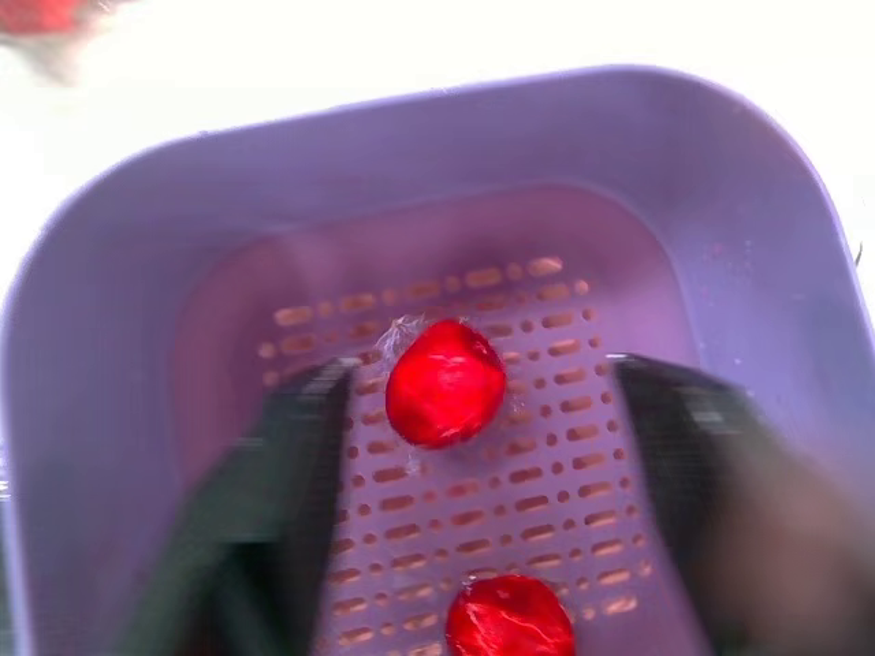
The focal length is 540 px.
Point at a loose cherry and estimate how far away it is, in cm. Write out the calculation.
Position in the image: (443, 383)
Endpoints: (398, 434), (488, 344)
Size in the image = √((488 − 398)² + (434 − 344)²) = 127 px
Actual size ≈ 3.0 cm
Depth = focal length × actual size / size in the image = 540 × 3.0 / 127 = 12.8 cm
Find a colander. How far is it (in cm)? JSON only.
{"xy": [451, 152], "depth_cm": 10.5}
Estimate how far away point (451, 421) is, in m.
0.121
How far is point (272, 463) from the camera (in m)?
0.069
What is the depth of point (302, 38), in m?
0.160
